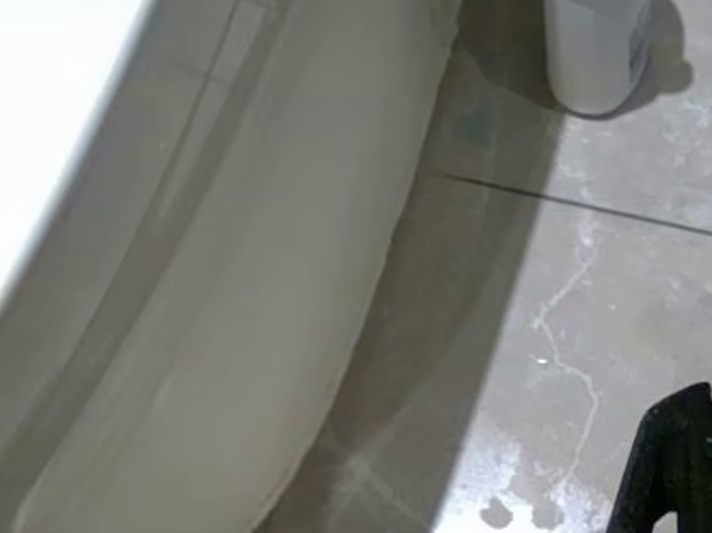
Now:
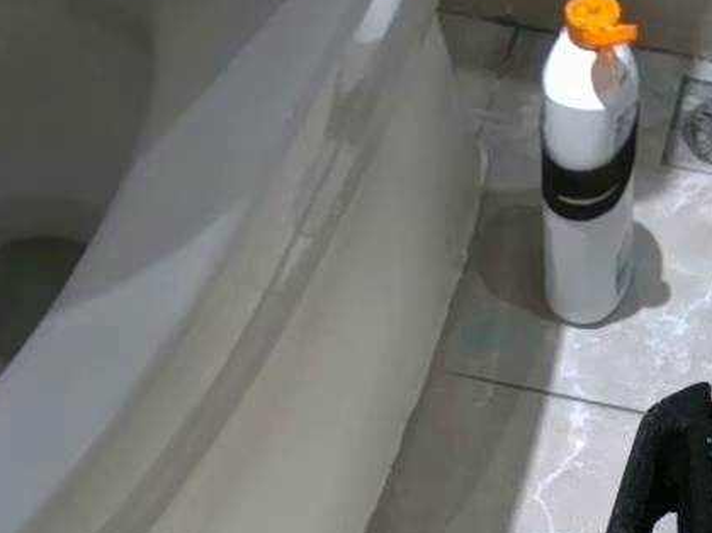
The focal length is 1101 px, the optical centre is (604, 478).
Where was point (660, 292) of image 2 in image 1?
[681, 75]
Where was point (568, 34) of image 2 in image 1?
out of view
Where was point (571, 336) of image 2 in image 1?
[578, 130]
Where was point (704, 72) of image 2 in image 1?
out of view
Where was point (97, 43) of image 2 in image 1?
out of view
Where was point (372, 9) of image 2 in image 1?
out of view
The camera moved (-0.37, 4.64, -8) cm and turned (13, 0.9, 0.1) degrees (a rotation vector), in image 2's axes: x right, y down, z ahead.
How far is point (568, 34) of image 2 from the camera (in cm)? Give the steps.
In image 1: out of view, so can't triangulate
Estimated depth: about 62.2 cm
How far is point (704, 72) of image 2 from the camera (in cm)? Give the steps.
In image 1: out of view, so can't triangulate
Estimated depth: about 94.9 cm
